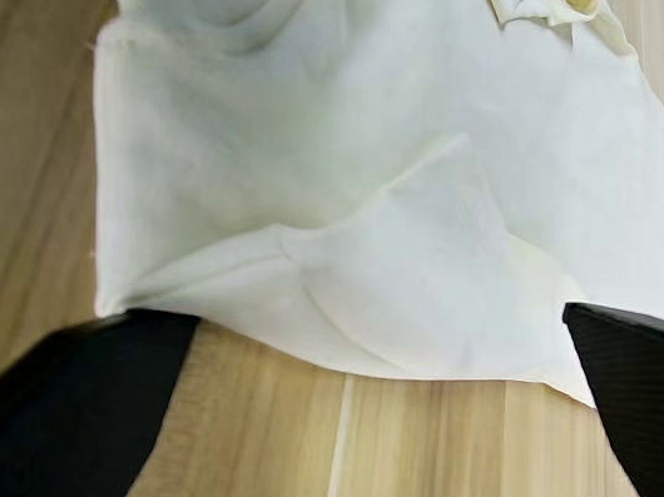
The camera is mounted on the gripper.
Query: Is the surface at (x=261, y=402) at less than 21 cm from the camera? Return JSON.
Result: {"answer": true}
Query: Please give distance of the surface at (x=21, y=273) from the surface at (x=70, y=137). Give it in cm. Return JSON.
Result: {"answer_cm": 4}
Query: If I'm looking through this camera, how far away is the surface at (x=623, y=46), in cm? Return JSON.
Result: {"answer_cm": 30}
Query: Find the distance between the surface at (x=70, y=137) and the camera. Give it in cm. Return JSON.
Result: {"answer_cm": 10}
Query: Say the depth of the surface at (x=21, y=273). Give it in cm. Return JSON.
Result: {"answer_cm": 9}
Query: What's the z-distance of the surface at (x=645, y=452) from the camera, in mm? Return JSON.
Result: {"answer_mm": 63}
